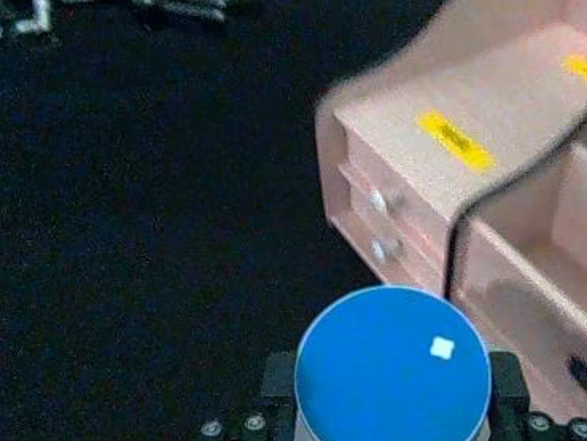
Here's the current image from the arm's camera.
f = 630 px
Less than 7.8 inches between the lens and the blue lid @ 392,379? Yep.
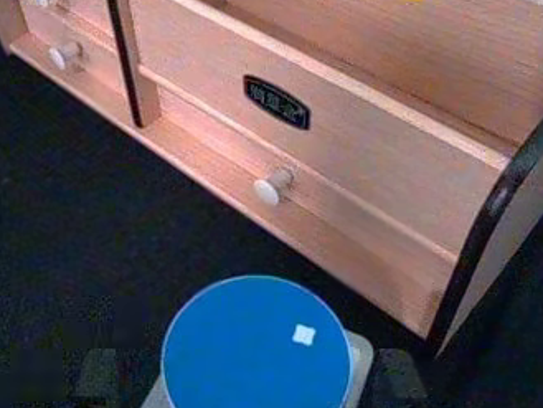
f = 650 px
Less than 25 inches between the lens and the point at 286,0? Yep.
